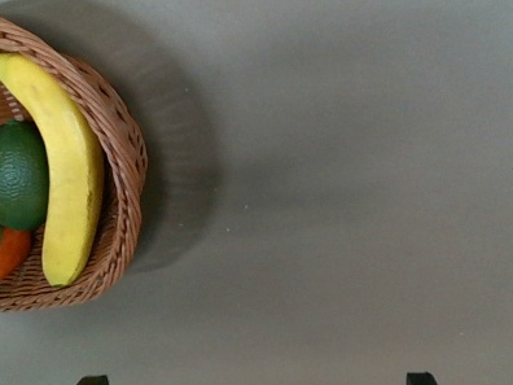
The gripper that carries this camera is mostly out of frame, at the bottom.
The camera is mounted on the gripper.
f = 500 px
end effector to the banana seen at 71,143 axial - 22 cm
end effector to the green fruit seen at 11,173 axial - 22 cm
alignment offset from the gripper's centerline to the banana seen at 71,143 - left: 15 cm, then up: 8 cm
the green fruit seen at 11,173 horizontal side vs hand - left
